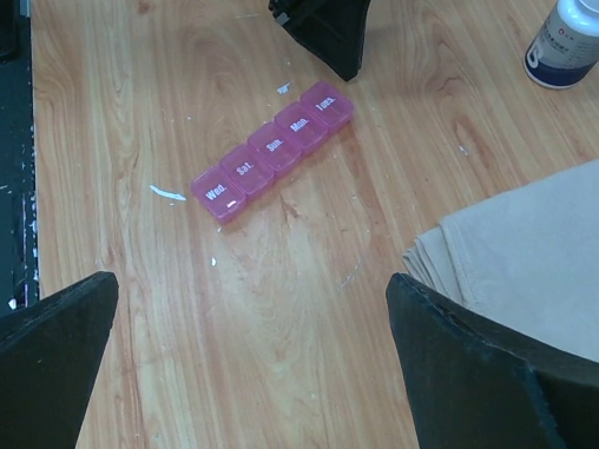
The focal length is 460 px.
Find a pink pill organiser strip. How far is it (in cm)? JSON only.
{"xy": [277, 146], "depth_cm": 35.6}
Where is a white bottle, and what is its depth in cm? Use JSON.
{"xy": [592, 13], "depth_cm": 31.8}
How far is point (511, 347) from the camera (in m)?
0.086
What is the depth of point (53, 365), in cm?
10.9
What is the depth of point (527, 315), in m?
0.290
